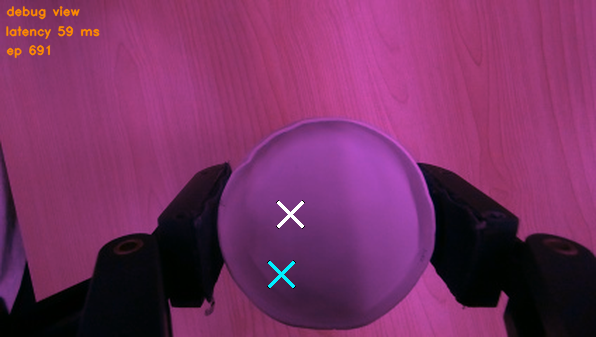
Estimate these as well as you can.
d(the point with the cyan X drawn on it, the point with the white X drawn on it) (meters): 0.016
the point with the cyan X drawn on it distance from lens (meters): 0.077
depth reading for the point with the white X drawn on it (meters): 0.077
